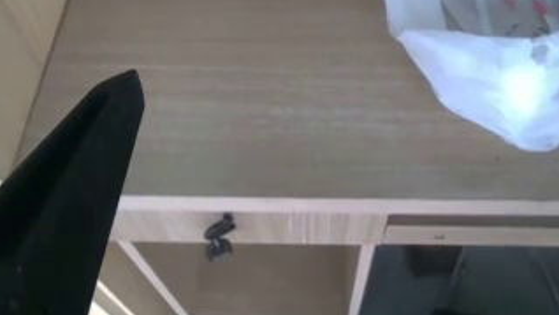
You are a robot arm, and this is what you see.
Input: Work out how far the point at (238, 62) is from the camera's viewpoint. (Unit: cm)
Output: approx. 54.0 cm
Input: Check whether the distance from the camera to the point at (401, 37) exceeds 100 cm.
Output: no
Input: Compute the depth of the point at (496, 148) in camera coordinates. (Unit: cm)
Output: approx. 48.6 cm
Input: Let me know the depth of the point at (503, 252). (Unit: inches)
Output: approx. 45.8 in
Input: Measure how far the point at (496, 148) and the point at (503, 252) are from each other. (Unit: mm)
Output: approx. 754 mm
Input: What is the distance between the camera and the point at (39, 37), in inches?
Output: approx. 20.9 in
